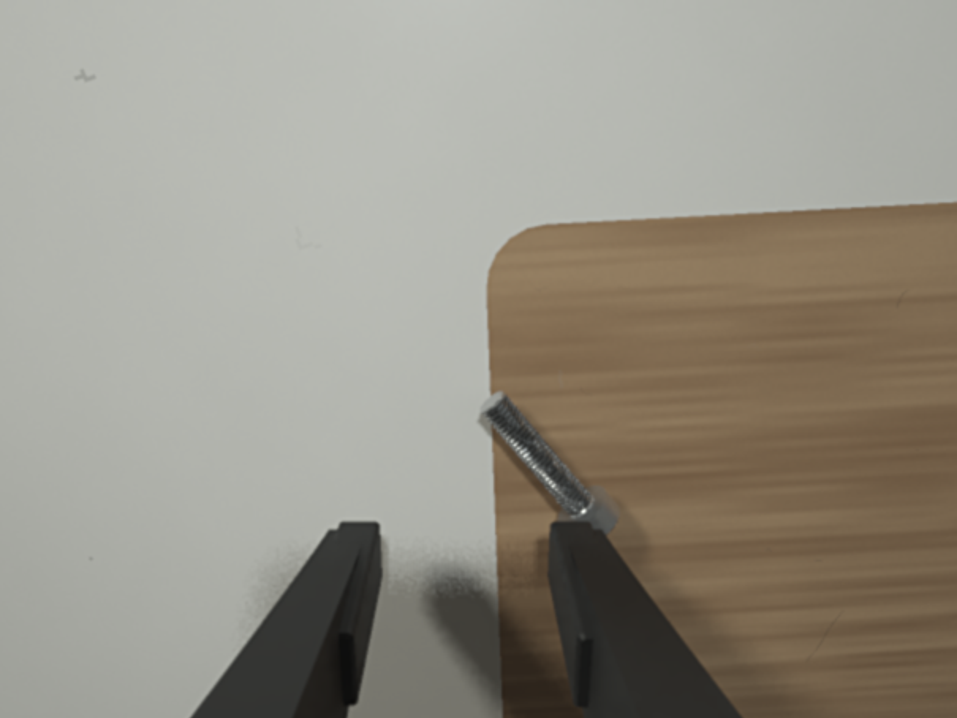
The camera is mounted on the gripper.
Measure the gap from the fingertips to point (x=574, y=381). -> roughly 3.8 cm
After going 2 cm forward, am I still short of the bolt? -> No.
Is the closest approach of the TCP's axis to point (x=513, y=579) within 0.95 cm? -> No.
Tell me the distance from the viewpoint to point (x=513, y=579). -> Maybe 14.1 cm.
Determine the lateral and vertical displacement of the end effector required to align it with the bolt in the gripper frame. -> Shift 1.6 cm right and 1.2 cm up.
